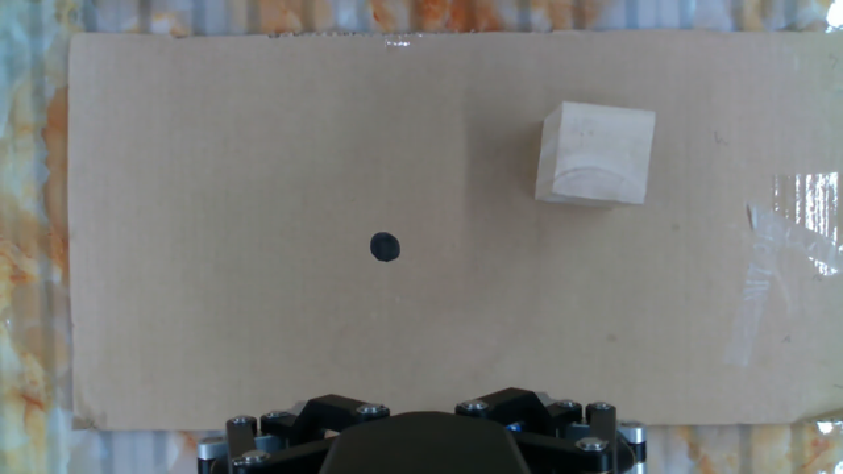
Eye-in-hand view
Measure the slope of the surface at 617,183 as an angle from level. 1 deg.
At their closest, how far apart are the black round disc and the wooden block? 0.104 m.
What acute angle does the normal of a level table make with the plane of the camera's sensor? 90 deg.
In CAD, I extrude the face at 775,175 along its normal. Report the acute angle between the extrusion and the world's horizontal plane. 90 deg.
